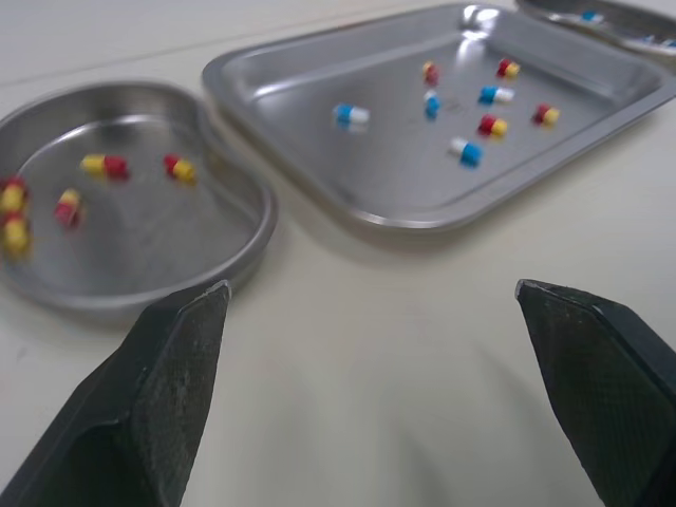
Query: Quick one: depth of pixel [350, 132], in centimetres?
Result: About 26.7 cm.
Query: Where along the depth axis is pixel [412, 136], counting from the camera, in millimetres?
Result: 269 mm.
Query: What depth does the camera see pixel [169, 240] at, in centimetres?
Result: Its depth is about 19.4 cm.
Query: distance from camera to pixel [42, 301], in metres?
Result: Pixel [42, 301] sits about 0.143 m away.
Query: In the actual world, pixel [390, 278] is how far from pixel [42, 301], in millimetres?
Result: Approximately 132 mm.
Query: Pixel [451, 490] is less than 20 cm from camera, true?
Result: Yes.
